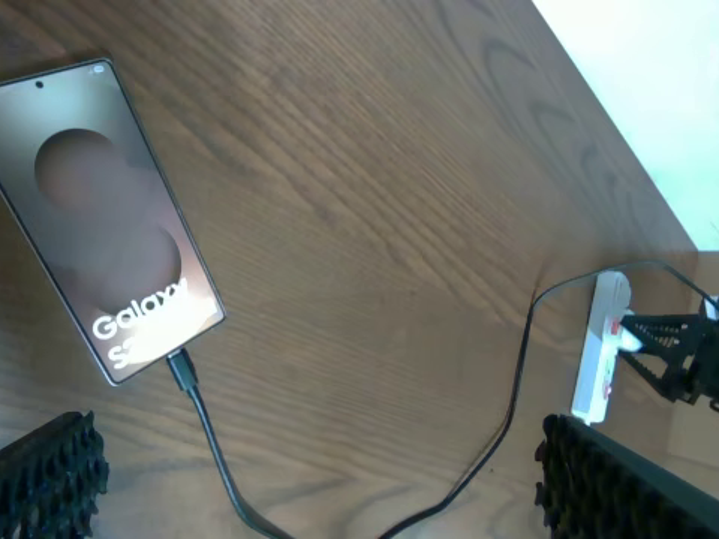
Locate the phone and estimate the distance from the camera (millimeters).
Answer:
(87,210), 245 millimeters

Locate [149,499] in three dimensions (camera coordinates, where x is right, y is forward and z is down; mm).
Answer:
(-126, 282, 138)

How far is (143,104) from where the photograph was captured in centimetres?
27.0

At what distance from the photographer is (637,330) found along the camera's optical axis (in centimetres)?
59.8

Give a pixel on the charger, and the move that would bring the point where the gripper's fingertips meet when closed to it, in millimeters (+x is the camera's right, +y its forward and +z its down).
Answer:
[181,367], offset (-100, 191, 25)

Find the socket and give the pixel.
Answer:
[601, 363]

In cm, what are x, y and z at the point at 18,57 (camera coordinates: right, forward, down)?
(-16.8, 22.8, -10.4)

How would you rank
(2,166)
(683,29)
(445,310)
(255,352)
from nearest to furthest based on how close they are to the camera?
(2,166), (255,352), (445,310), (683,29)

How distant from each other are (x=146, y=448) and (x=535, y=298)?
0.462 m

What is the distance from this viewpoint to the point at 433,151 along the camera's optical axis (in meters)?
0.448

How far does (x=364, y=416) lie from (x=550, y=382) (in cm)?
32.6

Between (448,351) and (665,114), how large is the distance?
49.1 cm

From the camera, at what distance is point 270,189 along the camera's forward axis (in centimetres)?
33.2

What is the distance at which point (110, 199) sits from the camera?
0.252m

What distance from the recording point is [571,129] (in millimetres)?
637

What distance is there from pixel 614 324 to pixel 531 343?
15.5 cm

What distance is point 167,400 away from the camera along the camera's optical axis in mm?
287

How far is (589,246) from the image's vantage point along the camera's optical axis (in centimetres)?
69.1

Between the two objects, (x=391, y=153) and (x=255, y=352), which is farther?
(x=391, y=153)

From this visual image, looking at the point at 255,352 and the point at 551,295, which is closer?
the point at 255,352
